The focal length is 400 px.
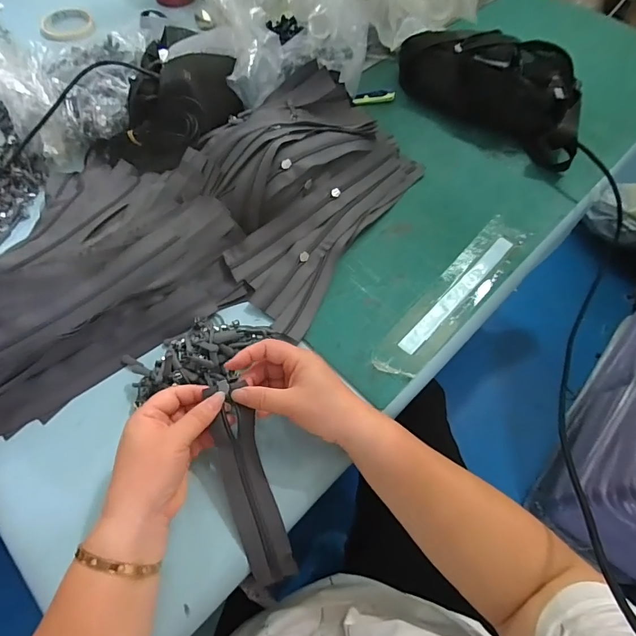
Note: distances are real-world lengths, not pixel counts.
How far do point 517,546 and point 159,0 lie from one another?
1.026 metres

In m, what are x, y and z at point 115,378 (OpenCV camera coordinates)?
(-0.219, 0.065, 0.431)

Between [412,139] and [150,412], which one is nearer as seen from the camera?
[150,412]

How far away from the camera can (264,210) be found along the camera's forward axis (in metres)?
0.483

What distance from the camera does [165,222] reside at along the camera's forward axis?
47.5 cm

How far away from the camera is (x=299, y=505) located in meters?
0.378

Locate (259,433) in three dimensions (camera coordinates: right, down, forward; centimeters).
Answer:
(-5.8, 11.5, 39.7)

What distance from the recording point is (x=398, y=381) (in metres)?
0.429

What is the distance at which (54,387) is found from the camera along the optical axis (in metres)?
0.417

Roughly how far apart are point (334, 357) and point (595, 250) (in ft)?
4.520

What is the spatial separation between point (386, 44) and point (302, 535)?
3.831 ft

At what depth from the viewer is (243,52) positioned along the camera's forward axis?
53.5 centimetres

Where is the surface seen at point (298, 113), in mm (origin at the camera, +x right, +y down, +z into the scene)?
(-26, -273, 531)

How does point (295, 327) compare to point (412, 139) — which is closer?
point (295, 327)

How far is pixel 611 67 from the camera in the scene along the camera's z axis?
0.705 meters

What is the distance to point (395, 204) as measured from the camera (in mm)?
550

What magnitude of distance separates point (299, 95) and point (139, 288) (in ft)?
1.132

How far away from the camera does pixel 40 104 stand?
0.525 m

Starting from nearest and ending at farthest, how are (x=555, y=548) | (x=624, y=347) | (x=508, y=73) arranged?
1. (x=555, y=548)
2. (x=508, y=73)
3. (x=624, y=347)

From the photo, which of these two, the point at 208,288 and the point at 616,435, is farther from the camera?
the point at 616,435

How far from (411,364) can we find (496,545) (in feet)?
0.593

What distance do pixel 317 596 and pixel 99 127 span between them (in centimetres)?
63.6

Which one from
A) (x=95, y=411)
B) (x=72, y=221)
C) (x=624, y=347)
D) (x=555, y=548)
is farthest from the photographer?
(x=624, y=347)
